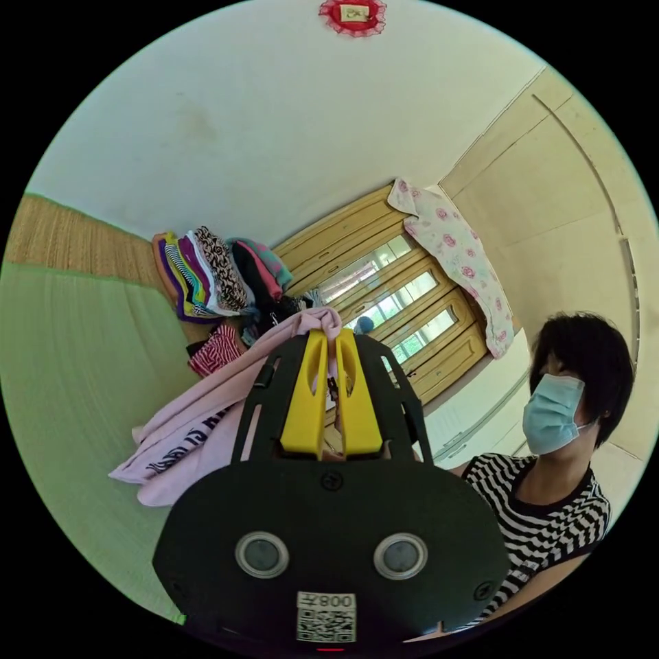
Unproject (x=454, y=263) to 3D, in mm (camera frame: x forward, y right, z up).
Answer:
(1509, 1121, 661)

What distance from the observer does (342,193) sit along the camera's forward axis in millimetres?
1393

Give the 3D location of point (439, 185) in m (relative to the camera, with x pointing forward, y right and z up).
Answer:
(2.067, 1.580, 2.215)

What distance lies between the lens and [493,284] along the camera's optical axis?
147.2 centimetres

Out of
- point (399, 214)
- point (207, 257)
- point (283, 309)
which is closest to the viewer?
point (207, 257)

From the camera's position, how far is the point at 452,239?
4.963ft

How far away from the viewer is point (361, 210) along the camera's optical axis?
156.1cm

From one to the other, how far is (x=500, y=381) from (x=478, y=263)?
1.339 metres

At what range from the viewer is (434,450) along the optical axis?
1.741m

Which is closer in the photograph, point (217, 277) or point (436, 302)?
point (217, 277)

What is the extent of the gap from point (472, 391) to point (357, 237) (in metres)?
1.935

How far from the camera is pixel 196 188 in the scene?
0.616m

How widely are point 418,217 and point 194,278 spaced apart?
1855 mm

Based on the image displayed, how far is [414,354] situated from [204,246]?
175.7 centimetres

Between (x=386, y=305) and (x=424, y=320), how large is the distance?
0.390 meters

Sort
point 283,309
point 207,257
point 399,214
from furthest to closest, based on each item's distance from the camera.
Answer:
1. point 399,214
2. point 283,309
3. point 207,257

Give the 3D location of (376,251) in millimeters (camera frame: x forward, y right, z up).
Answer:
(1618, 396, 753)

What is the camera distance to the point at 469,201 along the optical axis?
6.152 ft

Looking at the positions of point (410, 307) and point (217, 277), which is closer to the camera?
point (217, 277)

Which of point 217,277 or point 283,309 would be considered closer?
point 217,277

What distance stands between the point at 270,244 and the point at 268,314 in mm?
736

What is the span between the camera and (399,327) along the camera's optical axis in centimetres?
166.7

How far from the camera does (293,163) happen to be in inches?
32.58
